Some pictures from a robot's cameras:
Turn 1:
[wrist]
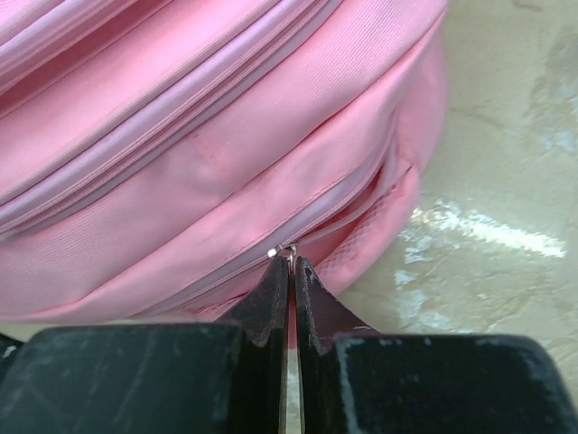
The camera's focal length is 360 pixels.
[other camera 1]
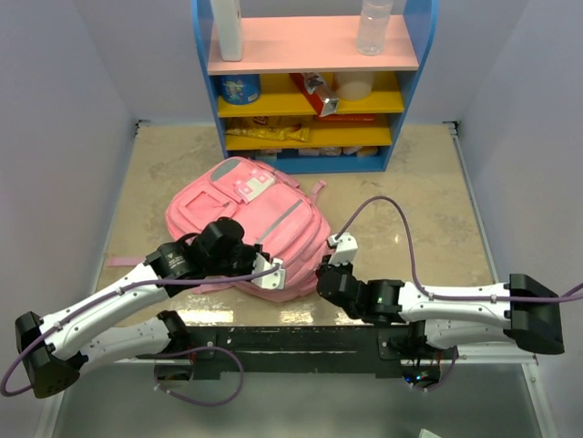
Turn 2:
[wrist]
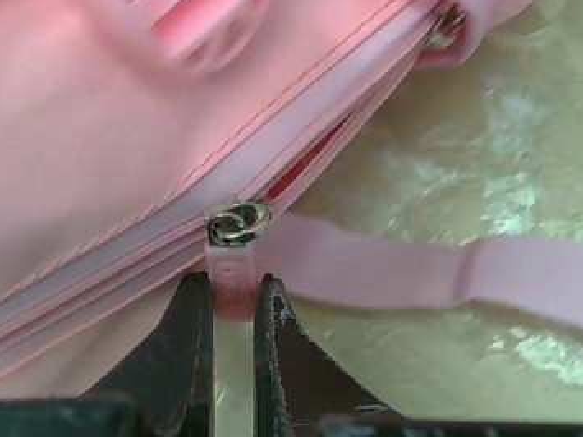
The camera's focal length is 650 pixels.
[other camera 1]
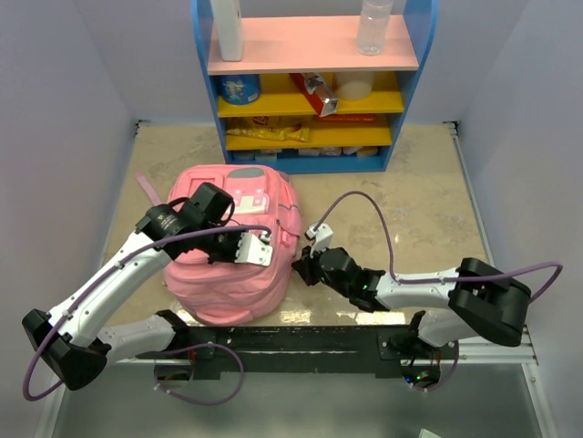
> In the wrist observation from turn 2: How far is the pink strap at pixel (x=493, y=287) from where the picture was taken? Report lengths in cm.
Approximately 19.2 cm.
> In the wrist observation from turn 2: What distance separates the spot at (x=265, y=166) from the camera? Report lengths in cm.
Approximately 13.3 cm.
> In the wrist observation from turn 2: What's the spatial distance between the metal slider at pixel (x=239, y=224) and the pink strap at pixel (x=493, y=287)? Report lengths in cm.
Approximately 9.1 cm.
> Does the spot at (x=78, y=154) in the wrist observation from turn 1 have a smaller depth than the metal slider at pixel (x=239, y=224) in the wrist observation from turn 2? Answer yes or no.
Yes.
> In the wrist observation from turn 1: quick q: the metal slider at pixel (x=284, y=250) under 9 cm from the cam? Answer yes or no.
No.
